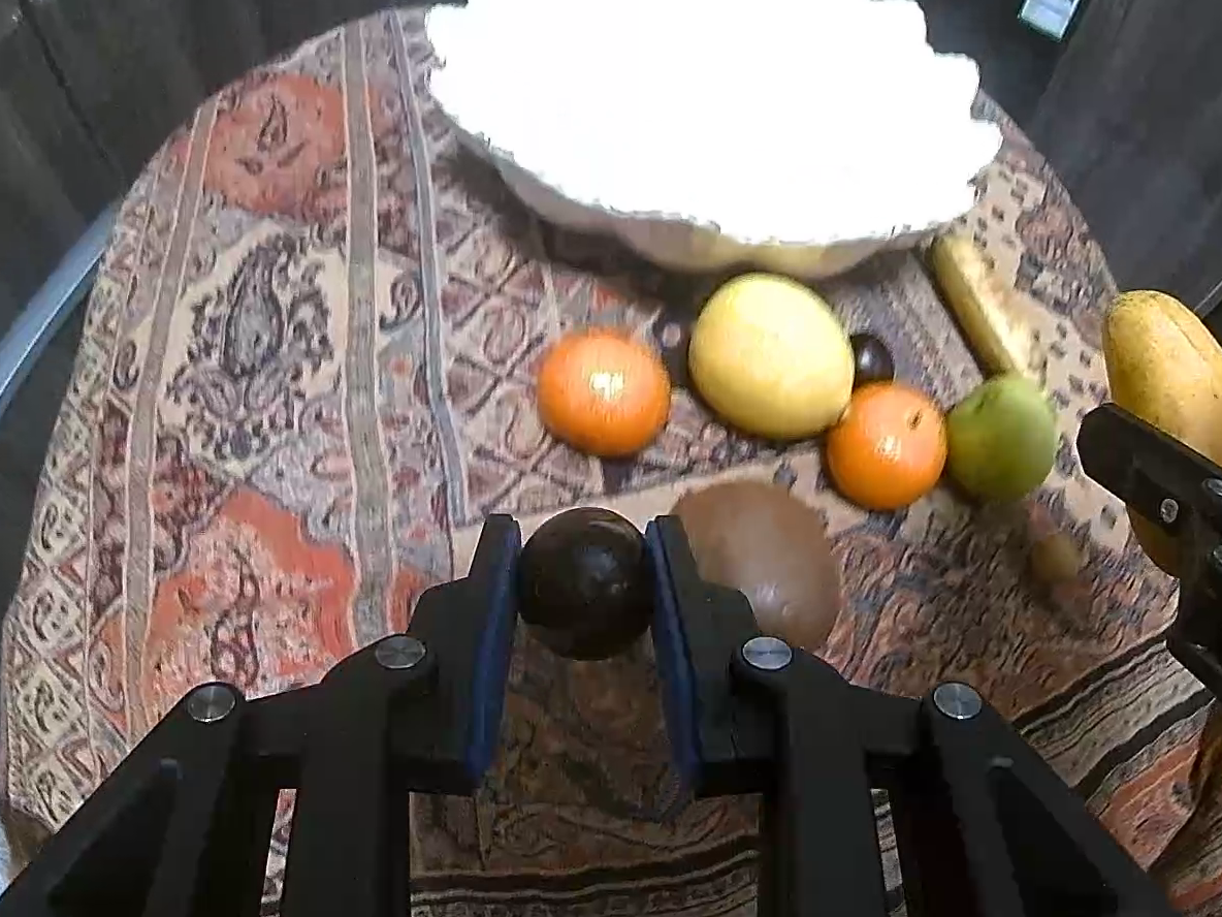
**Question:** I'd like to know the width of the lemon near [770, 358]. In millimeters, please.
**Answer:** 61 mm.

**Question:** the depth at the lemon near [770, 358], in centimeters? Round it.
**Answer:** 21 cm.

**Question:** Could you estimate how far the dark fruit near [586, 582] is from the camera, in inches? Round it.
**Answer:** 4 in.

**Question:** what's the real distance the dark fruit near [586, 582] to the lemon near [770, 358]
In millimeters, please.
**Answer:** 126 mm.

